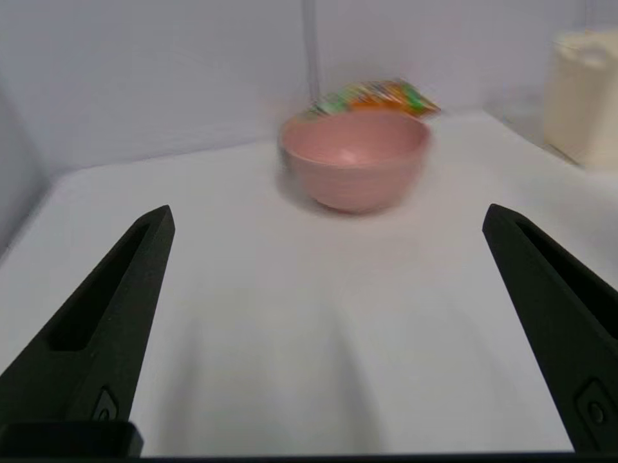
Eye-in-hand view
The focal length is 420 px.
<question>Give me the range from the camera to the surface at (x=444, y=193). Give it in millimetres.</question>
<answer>Approximately 455 mm.</answer>
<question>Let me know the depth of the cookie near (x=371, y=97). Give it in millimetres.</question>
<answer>Approximately 570 mm.</answer>
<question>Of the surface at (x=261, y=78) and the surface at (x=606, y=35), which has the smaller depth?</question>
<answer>The surface at (x=606, y=35).</answer>
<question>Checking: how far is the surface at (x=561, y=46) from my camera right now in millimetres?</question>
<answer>Approximately 481 mm.</answer>
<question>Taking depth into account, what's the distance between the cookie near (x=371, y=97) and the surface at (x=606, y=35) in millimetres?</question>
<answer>Approximately 270 mm.</answer>
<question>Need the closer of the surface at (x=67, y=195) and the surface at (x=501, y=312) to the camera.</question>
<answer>The surface at (x=501, y=312).</answer>
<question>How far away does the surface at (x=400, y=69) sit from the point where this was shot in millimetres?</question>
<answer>Approximately 596 mm.</answer>
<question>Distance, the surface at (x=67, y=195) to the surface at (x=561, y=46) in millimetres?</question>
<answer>Approximately 624 mm.</answer>
